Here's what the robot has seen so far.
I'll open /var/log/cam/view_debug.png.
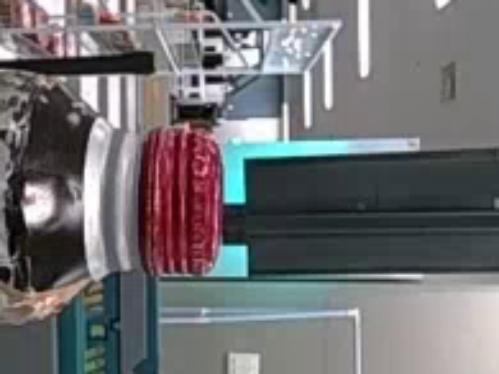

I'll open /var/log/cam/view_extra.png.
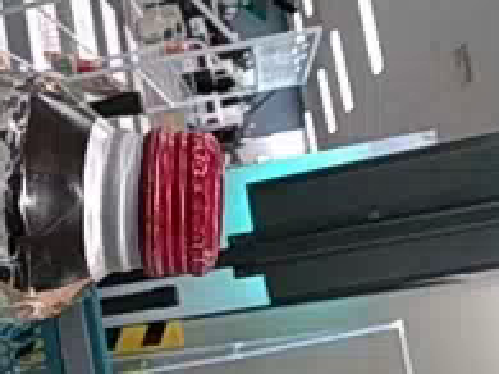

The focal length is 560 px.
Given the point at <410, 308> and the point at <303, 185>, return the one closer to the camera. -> The point at <303, 185>.
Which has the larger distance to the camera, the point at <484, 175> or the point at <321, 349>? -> The point at <321, 349>.
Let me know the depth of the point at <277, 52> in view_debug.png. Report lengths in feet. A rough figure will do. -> 7ft.
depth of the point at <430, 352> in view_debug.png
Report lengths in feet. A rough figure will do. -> 8ft.
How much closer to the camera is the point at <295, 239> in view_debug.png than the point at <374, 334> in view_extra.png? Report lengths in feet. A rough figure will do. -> 2ft.
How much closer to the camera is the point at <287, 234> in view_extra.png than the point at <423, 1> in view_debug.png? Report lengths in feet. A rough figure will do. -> 11ft.
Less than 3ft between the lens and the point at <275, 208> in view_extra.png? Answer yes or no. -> No.
